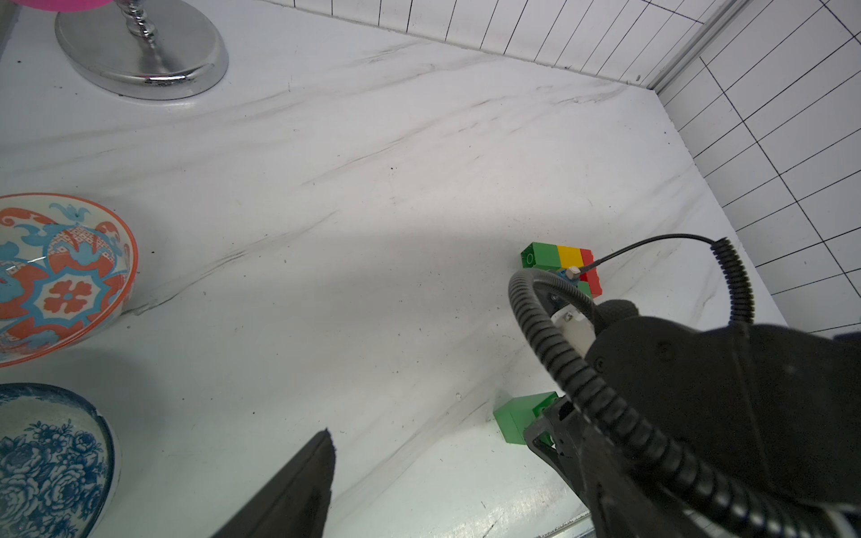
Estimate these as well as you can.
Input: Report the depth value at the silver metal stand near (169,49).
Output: Estimated at 336 mm.
